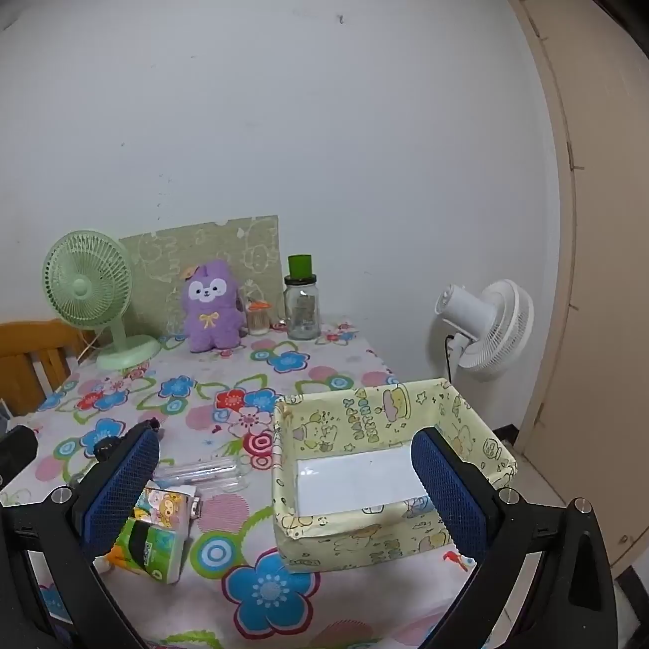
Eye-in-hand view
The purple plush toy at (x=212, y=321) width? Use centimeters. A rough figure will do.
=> The purple plush toy at (x=212, y=321): about 13 centimeters.
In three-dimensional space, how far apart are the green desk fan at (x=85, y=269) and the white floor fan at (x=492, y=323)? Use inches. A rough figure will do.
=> roughly 38 inches
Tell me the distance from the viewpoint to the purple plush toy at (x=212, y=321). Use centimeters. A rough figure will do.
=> Looks like 67 centimeters.
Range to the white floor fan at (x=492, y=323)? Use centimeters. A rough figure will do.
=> Approximately 66 centimeters.
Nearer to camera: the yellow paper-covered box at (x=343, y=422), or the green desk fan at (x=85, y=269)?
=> The yellow paper-covered box is nearer the lens.
